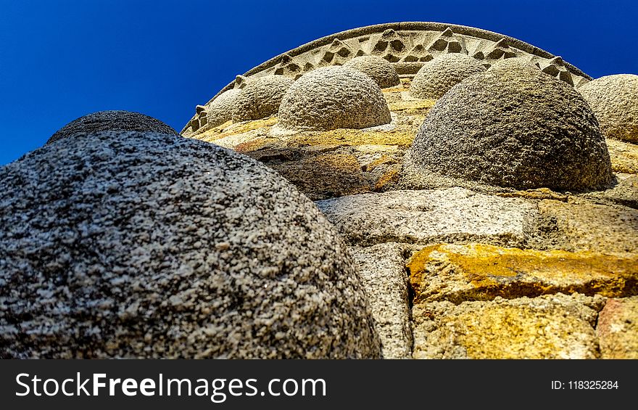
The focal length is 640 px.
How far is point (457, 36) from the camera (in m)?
3.589
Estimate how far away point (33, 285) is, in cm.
68.4
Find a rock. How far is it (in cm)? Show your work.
Location: (430, 216)
Edge pixels: (319, 207), (532, 218)
Span in the image = √((532 − 319)² + (218 − 207)²) = 213 px
Physical span ≈ 37.2 cm
Distance = focal length × physical span / span in the image = 640 × 37.2 / 213 = 111.8 cm
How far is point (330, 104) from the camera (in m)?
1.929
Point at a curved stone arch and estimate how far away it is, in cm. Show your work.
Location: (404, 54)
Edge pixels: (187, 123), (590, 77)
Span in the image = √((590 − 187)² + (123 − 77)²) = 406 px
Physical span ≈ 231.2 cm
Distance = focal length × physical span / span in the image = 640 × 231.2 / 406 = 364.5 cm
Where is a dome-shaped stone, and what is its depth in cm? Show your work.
Location: (515, 134)
Edge pixels: (422, 125), (606, 146)
Span in the image = √((606 − 422)² + (146 − 125)²) = 185 px
Physical span ≈ 36.2 cm
Distance = focal length × physical span / span in the image = 640 × 36.2 / 185 = 125.2 cm
